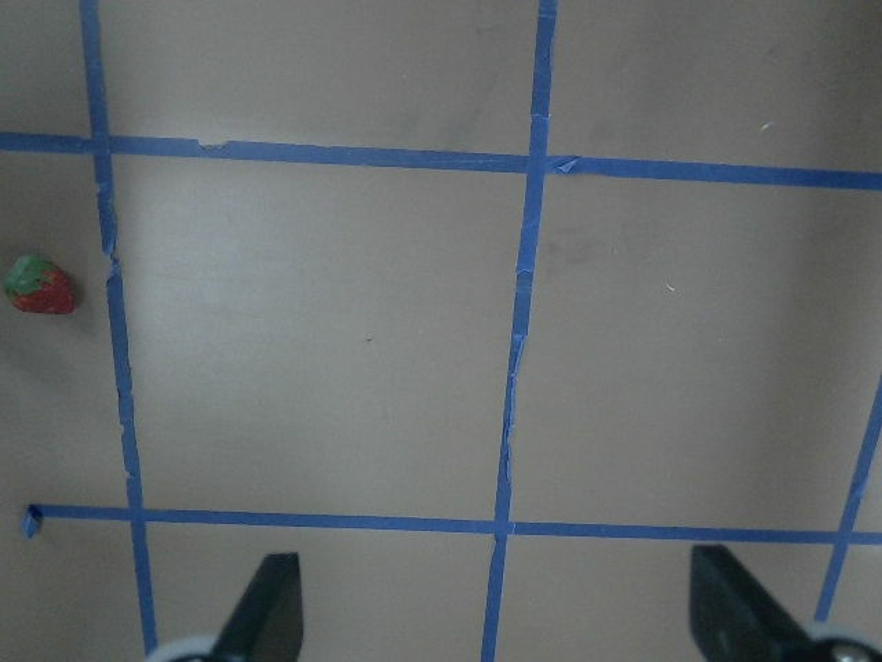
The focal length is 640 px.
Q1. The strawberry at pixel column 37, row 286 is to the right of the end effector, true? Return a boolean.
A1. False

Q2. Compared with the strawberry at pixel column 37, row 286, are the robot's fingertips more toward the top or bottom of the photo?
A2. Bottom.

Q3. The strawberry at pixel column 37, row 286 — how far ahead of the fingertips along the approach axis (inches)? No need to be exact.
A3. ~8 in.

